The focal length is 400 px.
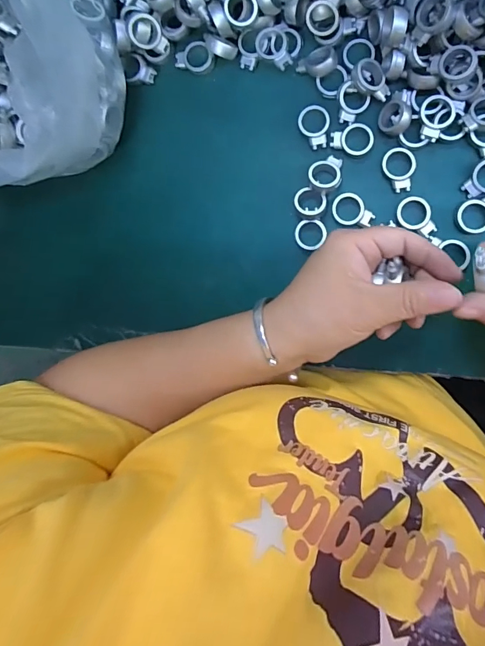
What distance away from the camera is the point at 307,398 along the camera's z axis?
0.25 metres

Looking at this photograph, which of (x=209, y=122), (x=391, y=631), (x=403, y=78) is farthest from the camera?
(x=209, y=122)

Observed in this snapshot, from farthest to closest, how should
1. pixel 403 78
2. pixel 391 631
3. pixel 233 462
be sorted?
pixel 403 78
pixel 233 462
pixel 391 631

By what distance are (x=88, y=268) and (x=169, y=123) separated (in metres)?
0.15

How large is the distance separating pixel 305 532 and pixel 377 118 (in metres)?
0.27

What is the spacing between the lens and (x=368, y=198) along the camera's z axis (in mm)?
295

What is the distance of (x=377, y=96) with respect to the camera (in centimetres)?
26.2

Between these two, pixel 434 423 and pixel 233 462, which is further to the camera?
pixel 434 423

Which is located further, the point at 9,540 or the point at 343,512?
the point at 343,512

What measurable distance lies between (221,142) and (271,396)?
0.22m

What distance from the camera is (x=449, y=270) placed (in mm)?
223

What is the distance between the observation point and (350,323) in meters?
0.23

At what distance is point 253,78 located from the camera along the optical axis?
302 mm

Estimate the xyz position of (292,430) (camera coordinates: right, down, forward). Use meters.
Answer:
(0.029, 0.053, 0.232)

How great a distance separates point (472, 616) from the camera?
0.19 meters

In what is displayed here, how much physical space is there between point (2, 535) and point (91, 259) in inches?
9.62

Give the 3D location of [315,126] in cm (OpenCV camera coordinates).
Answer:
(5.8, -15.8, 28.9)

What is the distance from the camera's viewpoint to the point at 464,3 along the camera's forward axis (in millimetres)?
206

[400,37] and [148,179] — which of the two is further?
[148,179]

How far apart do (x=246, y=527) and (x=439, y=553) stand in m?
0.09

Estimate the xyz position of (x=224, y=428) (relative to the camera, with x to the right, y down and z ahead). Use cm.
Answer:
(-0.6, 5.0, 23.1)

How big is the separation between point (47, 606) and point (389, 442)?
0.17m

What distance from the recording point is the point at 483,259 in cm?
20.5
